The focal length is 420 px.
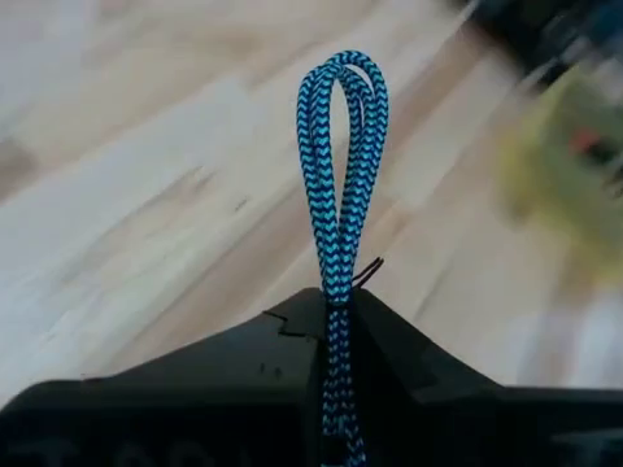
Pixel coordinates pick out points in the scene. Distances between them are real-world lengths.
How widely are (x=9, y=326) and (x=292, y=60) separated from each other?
275 mm

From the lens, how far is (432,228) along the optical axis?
1.119 feet

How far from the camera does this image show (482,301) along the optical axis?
1.094 ft

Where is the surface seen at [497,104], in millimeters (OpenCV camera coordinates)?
(196, -137, 453)

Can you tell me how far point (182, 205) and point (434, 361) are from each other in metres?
0.216

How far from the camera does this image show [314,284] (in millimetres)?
275

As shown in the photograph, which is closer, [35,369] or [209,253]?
[35,369]

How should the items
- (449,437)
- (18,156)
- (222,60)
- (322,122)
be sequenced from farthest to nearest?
(222,60) > (18,156) > (322,122) > (449,437)

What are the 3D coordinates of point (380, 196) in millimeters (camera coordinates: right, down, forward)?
(54, -29, 331)

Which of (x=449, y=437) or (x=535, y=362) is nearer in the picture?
(x=449, y=437)

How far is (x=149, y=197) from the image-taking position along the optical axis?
249 millimetres

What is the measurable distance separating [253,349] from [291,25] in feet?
1.173

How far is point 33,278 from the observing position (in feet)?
0.673

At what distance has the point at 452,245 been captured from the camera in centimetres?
34.3

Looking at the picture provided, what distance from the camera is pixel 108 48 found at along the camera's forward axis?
276mm

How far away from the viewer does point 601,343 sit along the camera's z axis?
376 millimetres

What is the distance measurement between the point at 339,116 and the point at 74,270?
22.8 centimetres

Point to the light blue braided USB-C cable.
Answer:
(342,143)
